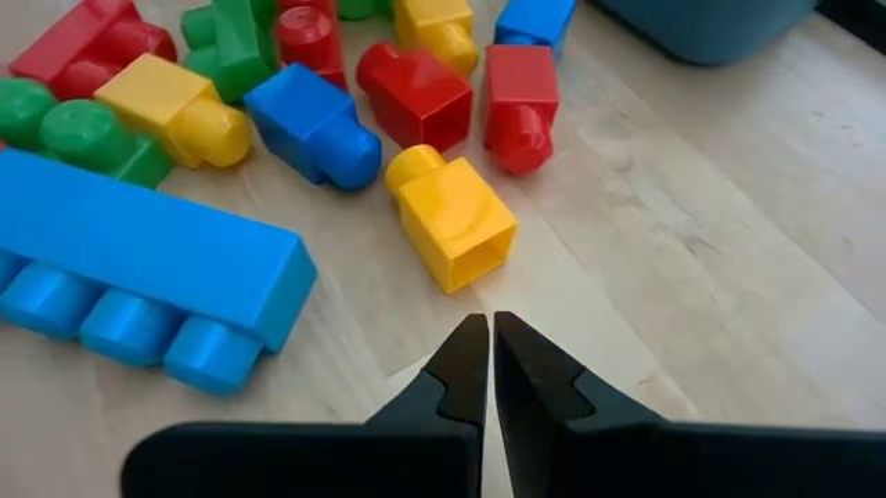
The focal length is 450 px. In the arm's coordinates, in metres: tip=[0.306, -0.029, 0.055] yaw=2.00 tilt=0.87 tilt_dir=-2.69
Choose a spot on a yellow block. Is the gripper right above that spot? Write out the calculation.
Yellow block: pixel (450, 220)
Spot straight below the gripper: (479, 389)
Error right in the image ≈ -0.010 m
Error up in the image ≈ 0.055 m
Image right, in the arm's axes = (cos(yaw), sin(yaw)) = (cos(2.00), sin(2.00)) = (-0.416, 0.909)
Image up, in the arm's axes = (-sin(yaw), cos(yaw)) = (-0.909, -0.416)
Move = error right × image right + error up × image up = -0.010 × (-0.416, 0.909) + 0.055 × (-0.909, -0.416) = (-0.046, -0.032) m
Target = tip + move = (0.306, -0.029) + (-0.046, -0.032) = (0.260, -0.061) m
Length of the move = √((-0.046)² + (-0.032)²) = 0.056 m
Lined up (within 0.02 m)? 0.056 ≥ 0.02, so no
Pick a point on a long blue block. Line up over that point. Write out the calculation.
Long blue block: pixel (139, 263)
Spot straight below the gripper: (479, 389)
Error right in the image ≈ -0.117 m
Error up in the image ≈ 0.034 m
Image right, in the arm's axes = (cos(yaw), sin(yaw)) = (cos(2.00), sin(2.00)) = (-0.416, 0.909)
Image up, in the arm's axes = (-sin(yaw), cos(yaw)) = (-0.909, -0.416)
Move = error right × image right + error up × image up = -0.117 × (-0.416, 0.909) + 0.034 × (-0.909, -0.416) = (0.018, -0.120) m
Target = tip + move = (0.306, -0.029) + (0.018, -0.120) = (0.324, -0.149) m
Length of the move = √(0.018² + (-0.120)²) = 0.121 m
Lined up already (within 0.02 m)? 0.121 ≥ 0.02, so no
